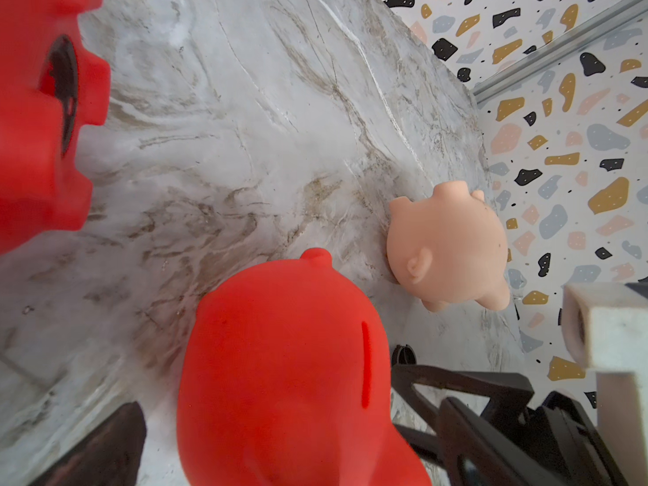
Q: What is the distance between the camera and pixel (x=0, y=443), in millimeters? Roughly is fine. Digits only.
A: 108
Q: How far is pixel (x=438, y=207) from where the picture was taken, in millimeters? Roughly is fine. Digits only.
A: 279
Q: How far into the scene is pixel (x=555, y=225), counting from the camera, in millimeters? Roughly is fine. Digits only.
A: 621
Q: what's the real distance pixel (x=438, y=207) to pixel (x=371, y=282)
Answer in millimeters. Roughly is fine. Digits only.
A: 90
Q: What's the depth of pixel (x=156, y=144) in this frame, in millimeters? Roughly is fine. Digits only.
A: 179
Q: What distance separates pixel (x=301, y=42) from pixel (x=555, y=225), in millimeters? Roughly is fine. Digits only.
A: 580
